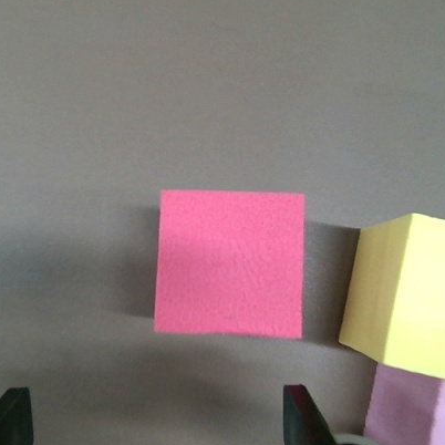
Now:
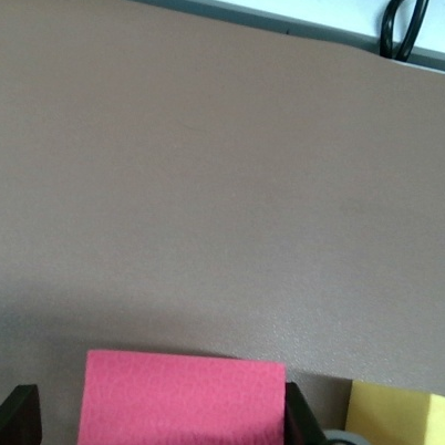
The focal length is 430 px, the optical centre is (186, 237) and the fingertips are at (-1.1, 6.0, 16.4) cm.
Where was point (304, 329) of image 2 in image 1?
[322, 191]
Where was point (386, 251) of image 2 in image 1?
[393, 126]
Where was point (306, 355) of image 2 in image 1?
[322, 212]
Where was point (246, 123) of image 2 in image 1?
[270, 19]
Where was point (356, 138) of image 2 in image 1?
[367, 27]
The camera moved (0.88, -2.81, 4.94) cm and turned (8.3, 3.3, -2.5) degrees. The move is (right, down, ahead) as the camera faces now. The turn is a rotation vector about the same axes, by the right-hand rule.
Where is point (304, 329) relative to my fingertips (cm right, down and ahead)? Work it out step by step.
Same point in image 1: (322, 191)
Lens distortion: small
Corrected for the turn = (322, 191) rotated by (-8.3, -3.3, 2.5) degrees = (295, 259)
Shift in y = 259 - 329 = -70 px
Pixels from centre = 259 - 237 = 22 px
Depth = (focal length × move down - pixels from centre × move ahead) / shift = (430 × (-2.81) - 22 × 4.94) / (-70) = (-1208.3 - 108.68) / (-70) = -1316.98 / (-70) = 18.8 cm
Right of the camera = (x - centre x) × depth / focal length = (304 - 186) × 18.8 / 430 = 5.2 cm
Down from the camera = (y - centre y) × depth / focal length = (329 - 237) × 18.8 / 430 = 4.0 cm
Offset = (right, down, depth) - fingertips = (5.2, 4.0, 18.8) - (-1.1, 6.0, 16.4) = (6.3, -2.0, 2.4) cm
Between the fingers? no
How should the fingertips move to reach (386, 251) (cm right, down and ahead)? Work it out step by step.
Same point in image 1: (393, 126)
Lens distortion: small
Corrected for the turn = (393, 126) rotated by (-8.3, -3.3, 2.5) degrees = (362, 200)
Shift in y = 200 - 251 = -51 px
Pixels from centre = 200 - 237 = -37 px
Depth = (focal length × move down - pixels from centre × move ahead) / shift = (430 × (-2.81) - (-37) × 4.94) / (-51) = (-1208.3 - (-182.78)) / (-51) = -1025.52 / (-51) = 20.1 cm
Right of the camera = (x - centre x) × depth / focal length = (386 - 186) × 20.1 / 430 = 9.3 cm
Down from the camera = (y - centre y) × depth / focal length = (251 - 237) × 20.1 / 430 = 0.7 cm
Offset = (right, down, depth) - fingertips = (9.3, 0.7, 20.1) - (-1.1, 6.0, 16.4) = (10.4, -5.3, 3.7) cm
Between the fingers? no
